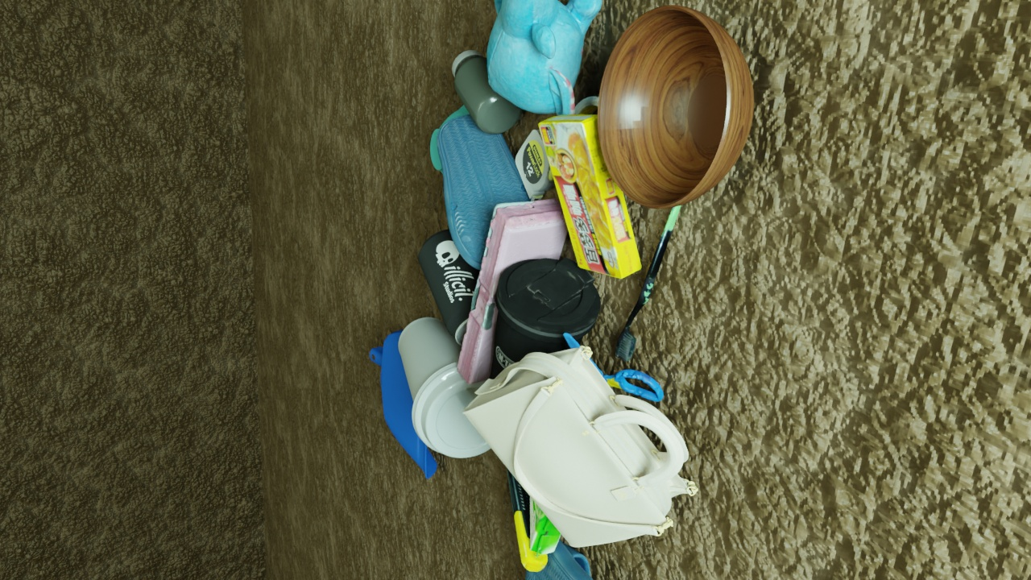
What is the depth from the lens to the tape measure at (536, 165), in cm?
82.2
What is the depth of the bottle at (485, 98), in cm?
87.4
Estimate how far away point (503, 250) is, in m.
0.81
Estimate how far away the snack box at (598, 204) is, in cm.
69.2
